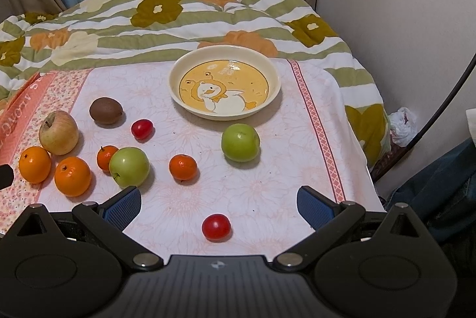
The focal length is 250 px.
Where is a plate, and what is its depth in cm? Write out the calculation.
Pixel: (219, 83)
Edge pixels: (167, 83), (280, 83)
Apparent size = 280 - 167 = 113 px
Real size ≈ 19.5 cm
Depth = focal length · real size / apparent size = 250 · 19.5 / 113 = 43.1 cm
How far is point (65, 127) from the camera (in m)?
0.328
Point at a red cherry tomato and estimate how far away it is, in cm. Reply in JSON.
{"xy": [216, 225], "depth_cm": 26.5}
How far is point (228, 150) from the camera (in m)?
0.327
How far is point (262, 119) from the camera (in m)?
0.398
